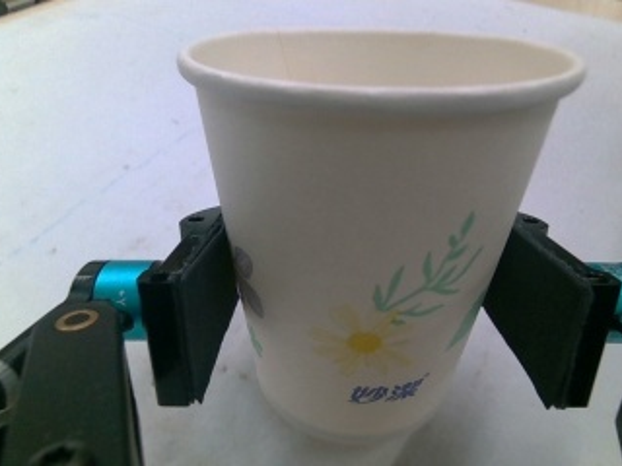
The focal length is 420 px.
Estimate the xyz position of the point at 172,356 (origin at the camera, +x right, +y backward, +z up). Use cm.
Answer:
(-2.4, -7.3, -2.1)

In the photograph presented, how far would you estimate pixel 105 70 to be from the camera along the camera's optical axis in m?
0.250

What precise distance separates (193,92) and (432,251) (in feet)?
0.670

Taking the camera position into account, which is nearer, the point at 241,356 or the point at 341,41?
the point at 341,41

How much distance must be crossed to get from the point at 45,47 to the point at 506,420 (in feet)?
1.054

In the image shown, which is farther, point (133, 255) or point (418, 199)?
point (133, 255)

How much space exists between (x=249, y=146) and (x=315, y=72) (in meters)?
0.048

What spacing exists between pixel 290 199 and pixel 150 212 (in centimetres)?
12.4

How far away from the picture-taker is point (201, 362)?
78 millimetres

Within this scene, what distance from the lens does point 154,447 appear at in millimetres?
111

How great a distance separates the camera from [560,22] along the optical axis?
0.302 meters

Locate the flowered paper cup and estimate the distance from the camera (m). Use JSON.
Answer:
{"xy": [374, 241], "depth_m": 0.061}

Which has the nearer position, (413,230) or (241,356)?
(413,230)

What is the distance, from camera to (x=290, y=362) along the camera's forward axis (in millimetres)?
83

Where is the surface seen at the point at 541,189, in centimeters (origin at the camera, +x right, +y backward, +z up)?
(9.8, -17.6, 1.9)

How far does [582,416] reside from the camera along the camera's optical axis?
0.374 feet

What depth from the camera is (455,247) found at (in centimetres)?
6.4

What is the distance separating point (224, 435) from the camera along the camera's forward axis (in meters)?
0.113
